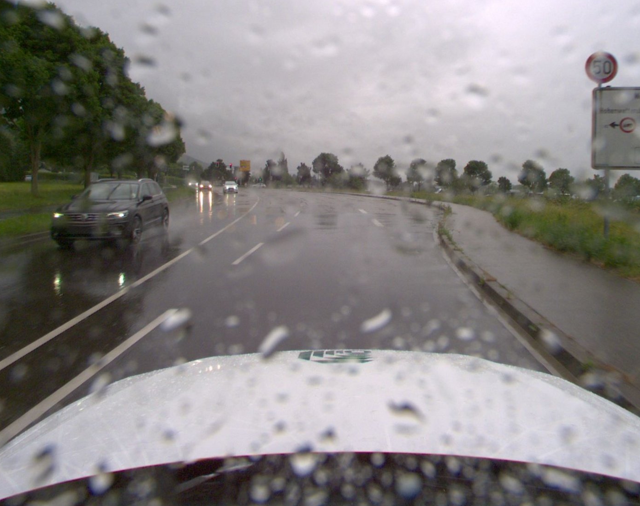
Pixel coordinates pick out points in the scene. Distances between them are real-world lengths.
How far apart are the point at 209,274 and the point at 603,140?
7.46 metres

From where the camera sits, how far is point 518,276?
6506 mm

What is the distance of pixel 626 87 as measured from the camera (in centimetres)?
776

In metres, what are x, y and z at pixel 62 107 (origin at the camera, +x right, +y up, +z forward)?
(-15.84, 8.85, 26.72)

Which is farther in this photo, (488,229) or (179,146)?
(179,146)

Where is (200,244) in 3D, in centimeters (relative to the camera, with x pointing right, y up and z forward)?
(-294, 27, 1119)

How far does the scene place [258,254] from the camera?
31.3 feet

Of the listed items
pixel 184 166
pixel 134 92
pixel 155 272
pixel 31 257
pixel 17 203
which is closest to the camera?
pixel 155 272

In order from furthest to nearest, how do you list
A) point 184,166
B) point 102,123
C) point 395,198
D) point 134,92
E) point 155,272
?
point 184,166 → point 395,198 → point 134,92 → point 102,123 → point 155,272

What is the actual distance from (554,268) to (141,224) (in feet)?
31.2

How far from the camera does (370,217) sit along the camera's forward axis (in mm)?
18732

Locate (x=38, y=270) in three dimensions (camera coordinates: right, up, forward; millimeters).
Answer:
(-16624, -869, 27254)

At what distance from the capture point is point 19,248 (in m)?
12.1

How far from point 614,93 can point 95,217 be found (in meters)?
11.6

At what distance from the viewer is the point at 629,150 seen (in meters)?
7.90

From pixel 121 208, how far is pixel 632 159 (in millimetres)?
11208

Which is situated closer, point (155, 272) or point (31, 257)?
point (155, 272)

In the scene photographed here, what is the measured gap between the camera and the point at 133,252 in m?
11.5

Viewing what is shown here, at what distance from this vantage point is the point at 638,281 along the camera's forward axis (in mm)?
6098

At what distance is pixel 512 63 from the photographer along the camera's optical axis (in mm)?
8225

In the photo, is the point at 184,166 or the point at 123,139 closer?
the point at 123,139

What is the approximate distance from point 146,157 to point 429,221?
4802 cm

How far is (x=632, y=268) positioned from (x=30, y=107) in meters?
30.4
